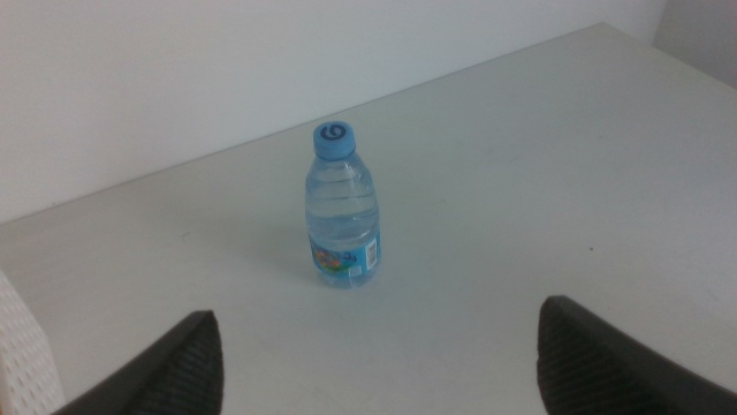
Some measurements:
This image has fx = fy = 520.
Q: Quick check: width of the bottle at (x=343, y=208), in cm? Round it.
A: 6 centimetres.
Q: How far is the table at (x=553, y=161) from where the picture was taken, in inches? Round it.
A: 24 inches.
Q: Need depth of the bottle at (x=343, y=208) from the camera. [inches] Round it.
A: 16 inches.
